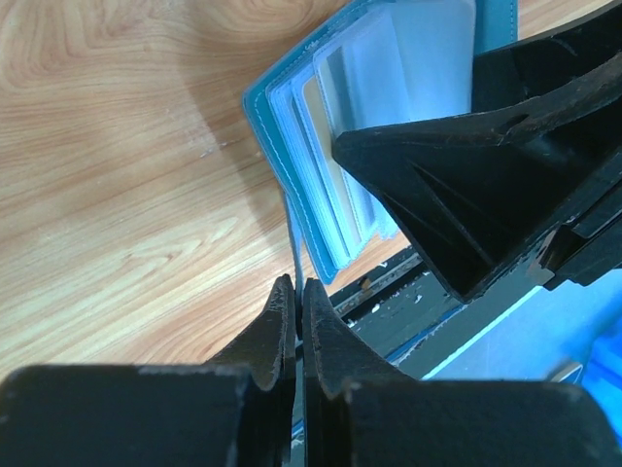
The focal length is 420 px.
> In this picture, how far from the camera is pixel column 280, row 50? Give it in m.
0.176m
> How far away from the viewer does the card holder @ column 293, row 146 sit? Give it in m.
0.160m
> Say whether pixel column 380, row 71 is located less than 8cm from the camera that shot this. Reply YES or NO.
NO
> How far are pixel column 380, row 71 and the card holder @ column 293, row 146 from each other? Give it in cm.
5.6cm
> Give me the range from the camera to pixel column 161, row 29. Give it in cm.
14.8cm
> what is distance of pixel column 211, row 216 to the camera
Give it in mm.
192mm
